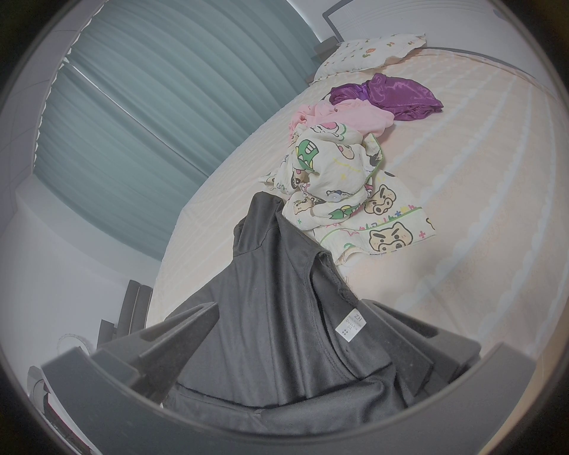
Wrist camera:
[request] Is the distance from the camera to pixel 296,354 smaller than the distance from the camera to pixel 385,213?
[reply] Yes
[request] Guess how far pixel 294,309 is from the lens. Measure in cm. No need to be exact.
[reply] 18
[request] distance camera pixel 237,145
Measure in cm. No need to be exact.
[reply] 133
